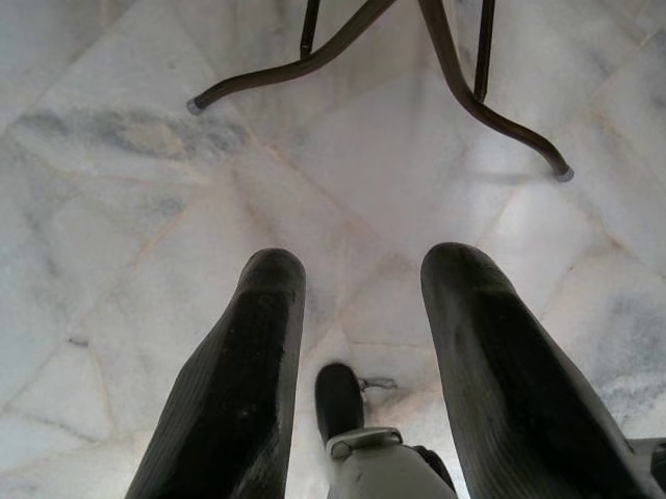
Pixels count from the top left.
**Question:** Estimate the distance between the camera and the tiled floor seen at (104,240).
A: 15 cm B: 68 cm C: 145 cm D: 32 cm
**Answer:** B

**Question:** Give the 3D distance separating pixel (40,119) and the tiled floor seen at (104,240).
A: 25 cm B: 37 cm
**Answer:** A

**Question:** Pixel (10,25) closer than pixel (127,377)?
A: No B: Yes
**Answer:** A

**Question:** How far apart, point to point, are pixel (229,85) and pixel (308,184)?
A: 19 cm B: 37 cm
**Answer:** A

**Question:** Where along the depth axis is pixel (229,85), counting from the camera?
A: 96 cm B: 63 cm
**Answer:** B

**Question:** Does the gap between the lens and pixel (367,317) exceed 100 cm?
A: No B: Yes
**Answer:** A

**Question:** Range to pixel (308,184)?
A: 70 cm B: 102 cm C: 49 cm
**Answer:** A

